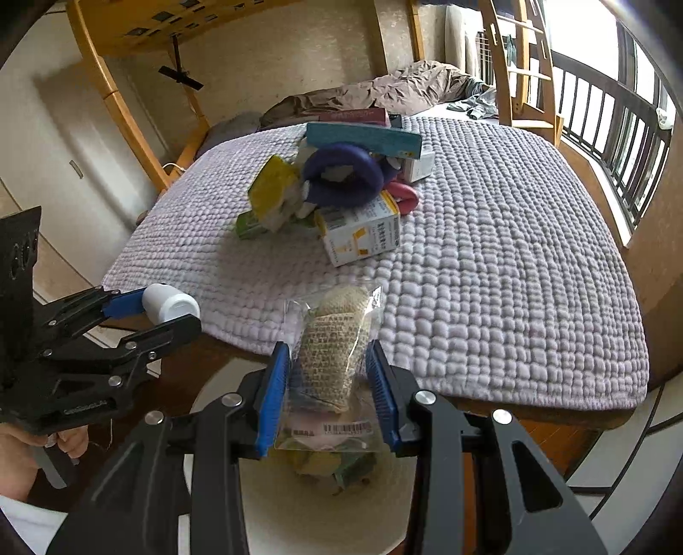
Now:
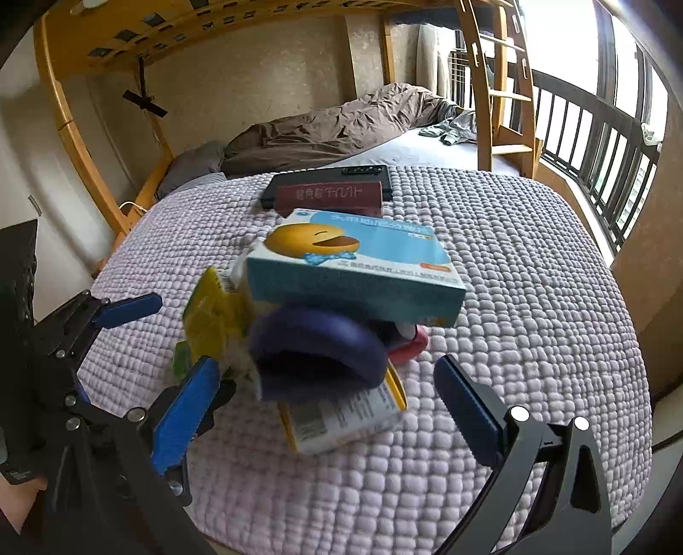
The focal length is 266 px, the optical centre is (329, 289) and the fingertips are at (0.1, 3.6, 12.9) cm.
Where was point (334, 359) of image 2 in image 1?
[353, 172]
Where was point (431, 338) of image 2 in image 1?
[424, 205]
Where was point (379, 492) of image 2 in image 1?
[385, 293]
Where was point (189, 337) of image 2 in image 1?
[253, 203]
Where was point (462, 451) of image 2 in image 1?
[448, 270]
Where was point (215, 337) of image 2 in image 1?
[276, 191]
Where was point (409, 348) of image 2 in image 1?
[405, 203]
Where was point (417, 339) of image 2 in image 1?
[410, 195]
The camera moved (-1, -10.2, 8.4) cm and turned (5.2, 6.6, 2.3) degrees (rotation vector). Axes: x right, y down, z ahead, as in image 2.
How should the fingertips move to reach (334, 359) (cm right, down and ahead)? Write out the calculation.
Same point in image 1: (353, 172)
Lens distortion: too large to triangulate
Depth ≈ 12.2 cm
Right of the camera = (x - centre x) * depth / focal length = (334 - 329) * 12.2 / 266 = 0.2 cm
Down from the camera = (y - centre y) * depth / focal length = (359 - 289) * 12.2 / 266 = 3.2 cm
Offset = (right, down, depth) - fingertips = (0.2, 3.2, 12.2) - (0.1, 3.6, 12.9) = (0.1, -0.4, -0.7) cm
Between the fingers? yes
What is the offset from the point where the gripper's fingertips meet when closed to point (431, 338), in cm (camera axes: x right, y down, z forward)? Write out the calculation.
Same point in image 1: (424, 205)
Lens distortion: too large to triangulate
Depth ≈ 18.4 cm
Right of the camera ≈ 7.6 cm
Down from the camera ≈ 3.6 cm
Offset = (right, down, depth) - fingertips = (7.6, 3.6, 18.4) - (0.1, 3.6, 12.9) = (7.5, 0.0, 5.5) cm
Between the fingers? no
